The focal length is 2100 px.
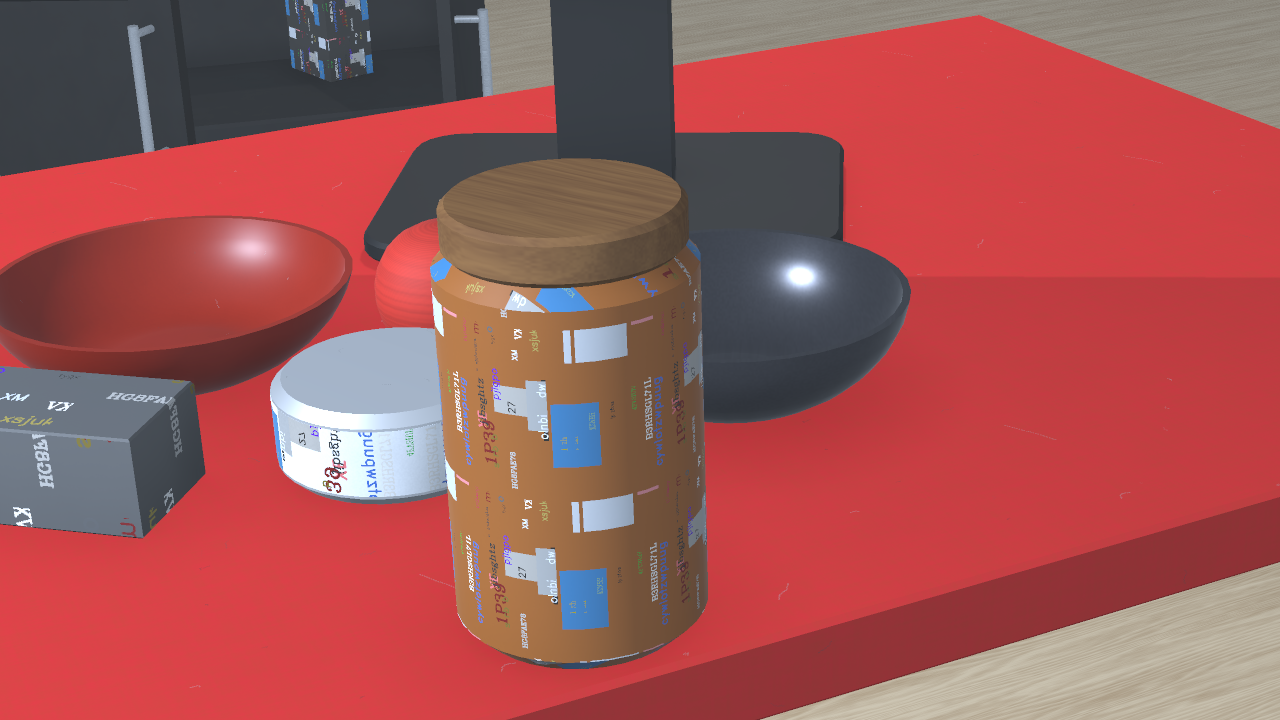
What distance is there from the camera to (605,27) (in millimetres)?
988

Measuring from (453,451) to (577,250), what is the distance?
8.2cm

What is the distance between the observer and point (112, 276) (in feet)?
2.936

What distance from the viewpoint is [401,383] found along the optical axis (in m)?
0.747

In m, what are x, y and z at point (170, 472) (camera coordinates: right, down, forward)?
(-0.164, 0.039, 0.736)

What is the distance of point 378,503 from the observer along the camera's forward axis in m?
0.738

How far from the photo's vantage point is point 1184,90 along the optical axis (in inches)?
148.32

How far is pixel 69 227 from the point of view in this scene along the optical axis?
3.327 feet

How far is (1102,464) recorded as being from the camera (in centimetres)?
74.8

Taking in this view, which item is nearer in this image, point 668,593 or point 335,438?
point 668,593

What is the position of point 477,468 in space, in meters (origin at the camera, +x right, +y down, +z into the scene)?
(-0.047, 0.032, 0.614)

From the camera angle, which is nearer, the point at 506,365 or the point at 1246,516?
the point at 506,365

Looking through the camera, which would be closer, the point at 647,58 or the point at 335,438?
the point at 335,438

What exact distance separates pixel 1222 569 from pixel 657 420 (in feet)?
0.776

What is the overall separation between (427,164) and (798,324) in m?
0.280

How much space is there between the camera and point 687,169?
1.032 metres

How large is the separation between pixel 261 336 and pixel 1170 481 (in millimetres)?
337
